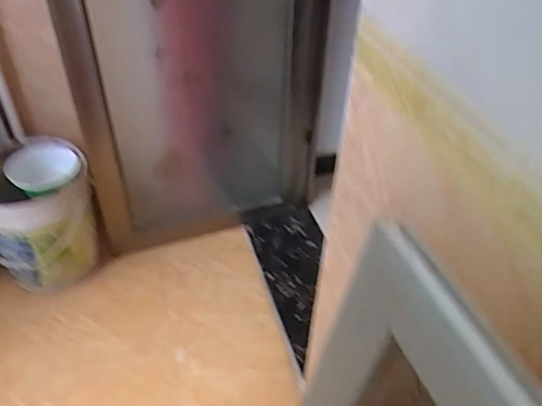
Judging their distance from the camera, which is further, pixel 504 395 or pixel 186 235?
pixel 186 235

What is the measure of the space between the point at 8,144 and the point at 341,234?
1076 millimetres

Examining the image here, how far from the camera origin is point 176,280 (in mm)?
1452

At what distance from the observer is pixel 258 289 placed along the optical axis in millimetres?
1449

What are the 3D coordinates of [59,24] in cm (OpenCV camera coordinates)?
(-46.6, -39.4, 108.3)

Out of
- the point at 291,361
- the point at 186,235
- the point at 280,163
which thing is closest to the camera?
the point at 291,361

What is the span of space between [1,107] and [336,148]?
3.385 ft

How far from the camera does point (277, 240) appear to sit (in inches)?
62.21

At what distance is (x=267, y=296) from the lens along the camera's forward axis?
1434 mm

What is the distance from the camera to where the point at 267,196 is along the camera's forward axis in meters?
1.66

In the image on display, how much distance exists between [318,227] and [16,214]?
0.92 meters

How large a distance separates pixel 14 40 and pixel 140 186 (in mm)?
489

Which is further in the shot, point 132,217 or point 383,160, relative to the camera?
point 132,217

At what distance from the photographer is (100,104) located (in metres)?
1.21

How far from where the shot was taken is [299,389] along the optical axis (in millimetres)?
1192

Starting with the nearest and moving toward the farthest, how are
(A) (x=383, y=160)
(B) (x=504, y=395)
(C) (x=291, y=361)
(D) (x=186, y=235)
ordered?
(B) (x=504, y=395) → (A) (x=383, y=160) → (C) (x=291, y=361) → (D) (x=186, y=235)

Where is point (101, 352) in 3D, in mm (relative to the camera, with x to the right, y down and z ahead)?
(-440, 388, 1270)

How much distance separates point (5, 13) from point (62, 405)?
980mm

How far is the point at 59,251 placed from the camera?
4.230 ft

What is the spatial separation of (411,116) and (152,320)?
103.5cm

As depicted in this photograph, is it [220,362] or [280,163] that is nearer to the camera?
[220,362]

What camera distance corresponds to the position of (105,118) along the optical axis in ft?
4.06

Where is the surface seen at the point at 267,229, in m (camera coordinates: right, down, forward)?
(-0.010, 0.088, 1.621)
